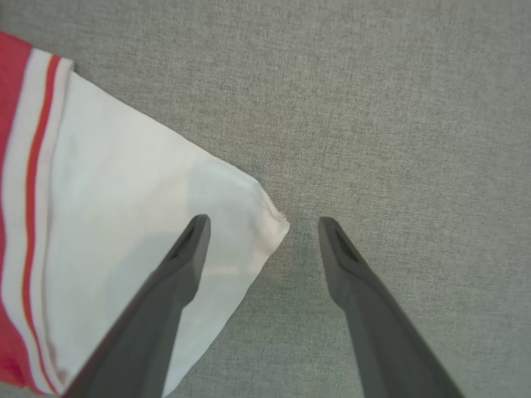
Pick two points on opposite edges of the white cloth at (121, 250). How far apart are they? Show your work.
Physical size ≈ 13.2 cm
Edges: (54, 366), (186, 140)
Size in the image = √((186 − 54)² + (366 − 140)²) = 262 px
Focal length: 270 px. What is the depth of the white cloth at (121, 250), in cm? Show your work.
Distance from the camera = focal length × physical size ÷ size in the image = 270 × 13.2 ÷ 262 = 13.6 cm
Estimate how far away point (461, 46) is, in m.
0.142
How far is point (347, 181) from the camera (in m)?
0.138
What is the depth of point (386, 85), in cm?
13.8
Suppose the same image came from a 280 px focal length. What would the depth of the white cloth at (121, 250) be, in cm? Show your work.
Distance from the camera = focal length × physical size ÷ size in the image = 280 × 13.2 ÷ 262 = 14.1 cm
